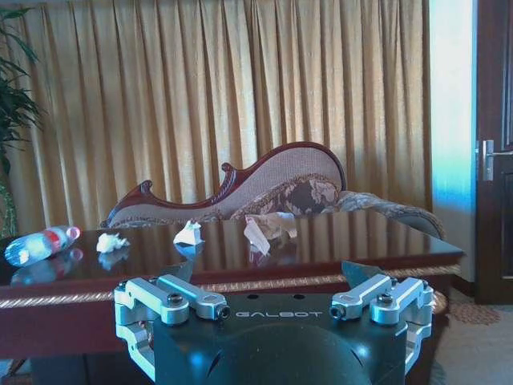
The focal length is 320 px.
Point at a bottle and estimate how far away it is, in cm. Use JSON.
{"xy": [29, 249], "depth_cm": 66.7}
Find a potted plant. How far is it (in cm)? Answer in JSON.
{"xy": [18, 108], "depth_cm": 224.1}
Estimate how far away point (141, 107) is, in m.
2.636
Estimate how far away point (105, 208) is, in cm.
274.6
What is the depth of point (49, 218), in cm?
270.2
